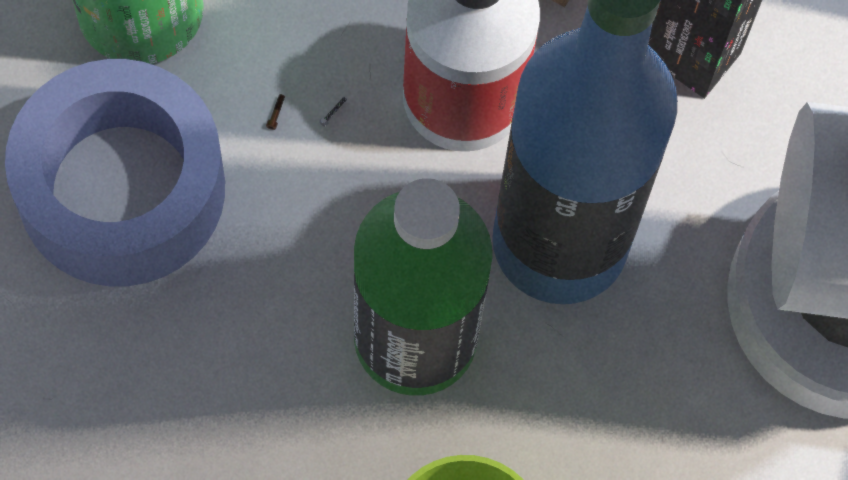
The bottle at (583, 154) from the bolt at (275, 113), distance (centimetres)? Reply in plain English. Looks like 26.5 cm.
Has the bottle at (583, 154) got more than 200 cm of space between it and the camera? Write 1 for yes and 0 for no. 0
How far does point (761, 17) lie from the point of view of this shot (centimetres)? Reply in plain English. I'd estimate 121.1 cm.
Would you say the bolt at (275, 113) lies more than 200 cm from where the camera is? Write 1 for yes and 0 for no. 0
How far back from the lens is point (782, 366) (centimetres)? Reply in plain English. Its depth is about 110.2 cm.
